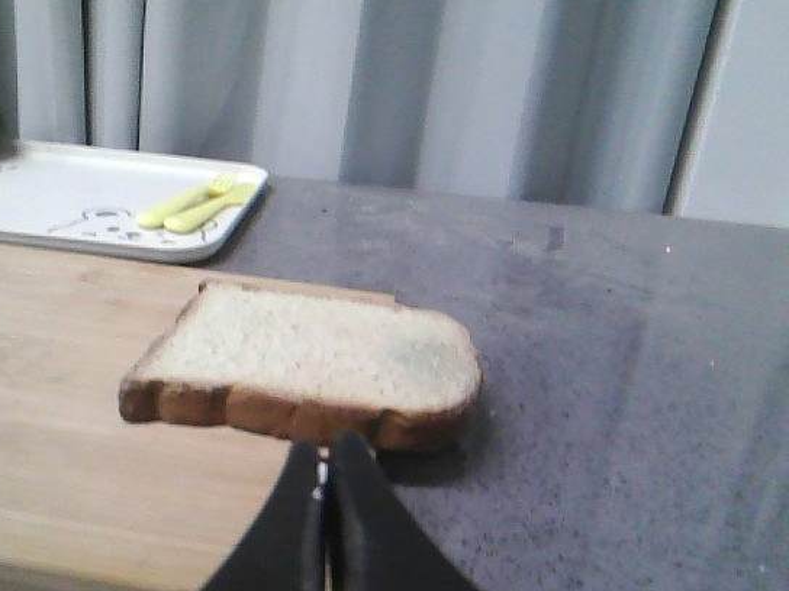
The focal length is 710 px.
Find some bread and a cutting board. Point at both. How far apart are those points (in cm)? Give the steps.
Bread: at (282, 364), depth ≈ 29.3 cm
Cutting board: at (10, 485), depth ≈ 23.7 cm
Gap in the image plane ≈ 9.3 cm
Depth gap = 29.3 - 23.7 = 5.6 cm
Straight-line distance = sqrt(gap in the image plane^2 + depth gap^2) = sqrt(9.3^2 + 5.6^2) = 10.9 cm
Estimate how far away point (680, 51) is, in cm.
67.3
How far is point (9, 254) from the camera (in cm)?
42.9
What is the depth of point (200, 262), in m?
0.489
